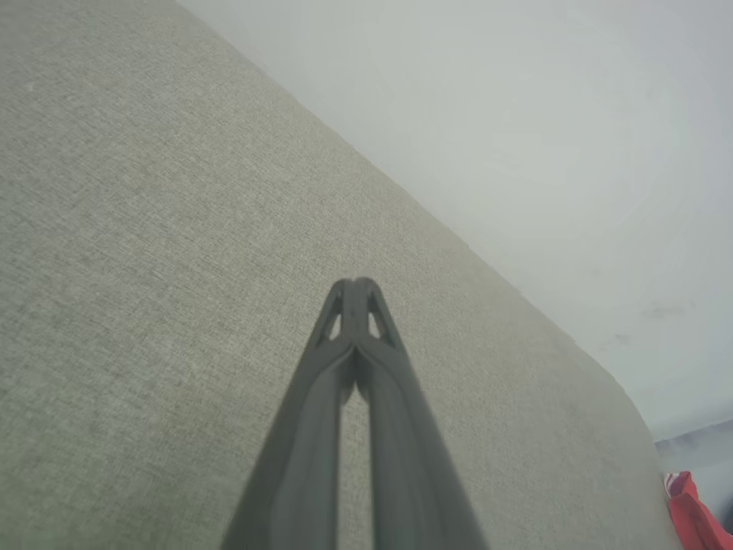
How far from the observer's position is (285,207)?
27.3cm

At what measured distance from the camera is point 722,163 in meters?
0.567

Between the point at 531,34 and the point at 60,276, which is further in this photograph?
the point at 531,34

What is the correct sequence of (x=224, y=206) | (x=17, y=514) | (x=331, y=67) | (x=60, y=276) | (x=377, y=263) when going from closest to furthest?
1. (x=17, y=514)
2. (x=60, y=276)
3. (x=224, y=206)
4. (x=377, y=263)
5. (x=331, y=67)

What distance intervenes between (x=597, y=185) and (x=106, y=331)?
0.696 meters

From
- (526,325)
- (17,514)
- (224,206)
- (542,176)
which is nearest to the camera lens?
(17,514)

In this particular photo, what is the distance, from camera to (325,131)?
0.408 metres

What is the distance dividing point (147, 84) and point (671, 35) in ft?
2.086

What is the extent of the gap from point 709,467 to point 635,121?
36.21 inches

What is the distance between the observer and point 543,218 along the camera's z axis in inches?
26.20

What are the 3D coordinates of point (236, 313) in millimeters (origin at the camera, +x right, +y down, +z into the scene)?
(-69, 20, 199)

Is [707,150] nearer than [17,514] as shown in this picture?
No

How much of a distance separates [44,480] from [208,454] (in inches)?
2.18

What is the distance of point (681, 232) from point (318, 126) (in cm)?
66.7

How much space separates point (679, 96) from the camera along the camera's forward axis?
0.517 metres

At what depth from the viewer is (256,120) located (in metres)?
0.318

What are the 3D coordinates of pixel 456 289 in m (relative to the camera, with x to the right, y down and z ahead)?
(0.091, 0.013, 0.380)

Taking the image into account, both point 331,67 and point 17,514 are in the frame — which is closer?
point 17,514

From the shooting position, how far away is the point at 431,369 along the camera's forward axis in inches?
10.95

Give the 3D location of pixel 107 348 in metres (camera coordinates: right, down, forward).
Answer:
(-0.106, 0.030, 0.153)

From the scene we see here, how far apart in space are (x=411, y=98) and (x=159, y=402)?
1.779 ft

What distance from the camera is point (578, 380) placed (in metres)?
0.463

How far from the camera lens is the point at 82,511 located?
12.7 cm
